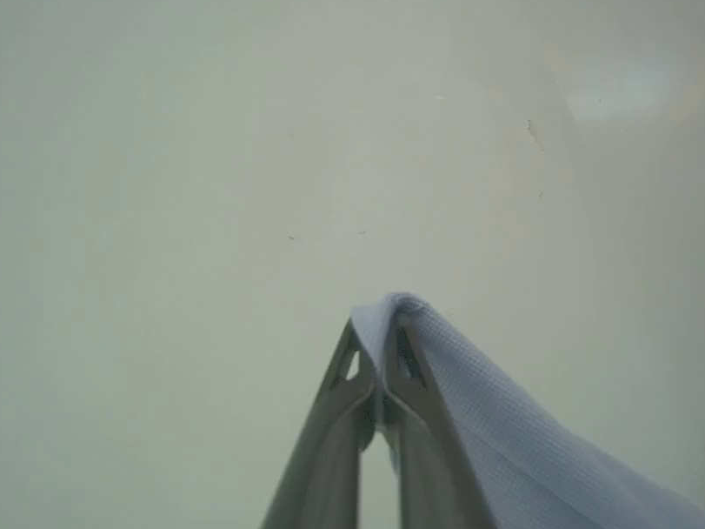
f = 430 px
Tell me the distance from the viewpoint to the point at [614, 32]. roughly 0.617 m
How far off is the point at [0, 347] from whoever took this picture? roughly 0.389 m
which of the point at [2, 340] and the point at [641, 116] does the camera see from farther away the point at [641, 116]
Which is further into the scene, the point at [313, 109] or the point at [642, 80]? the point at [642, 80]
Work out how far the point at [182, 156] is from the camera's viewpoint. roughly 0.453 m
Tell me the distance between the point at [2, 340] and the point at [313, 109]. roughly 0.373 m
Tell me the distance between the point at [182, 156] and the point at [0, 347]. roughly 0.235 m
